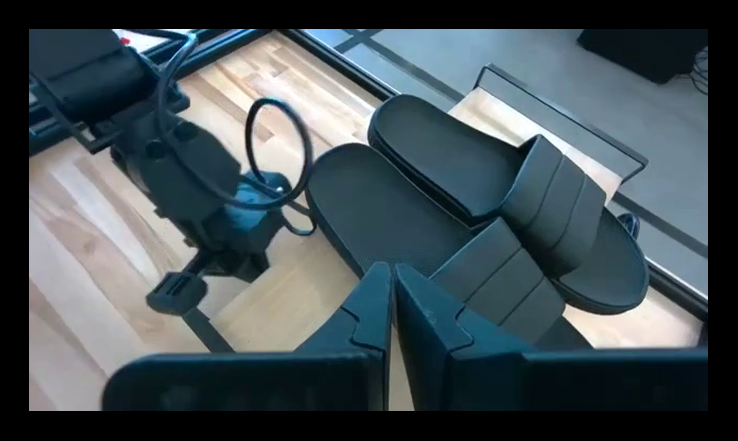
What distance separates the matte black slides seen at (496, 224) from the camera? 24.9 cm
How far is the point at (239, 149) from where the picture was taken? 52.6 cm
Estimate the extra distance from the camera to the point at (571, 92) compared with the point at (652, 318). 161.6 cm
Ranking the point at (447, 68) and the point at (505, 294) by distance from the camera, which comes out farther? The point at (447, 68)
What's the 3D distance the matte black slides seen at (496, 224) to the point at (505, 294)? 5.0 cm
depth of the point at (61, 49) 22.9 cm
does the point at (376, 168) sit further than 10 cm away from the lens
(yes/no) Yes
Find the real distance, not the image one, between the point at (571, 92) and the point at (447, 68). 77.2 cm
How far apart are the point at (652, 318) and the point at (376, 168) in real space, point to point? 44.6 cm
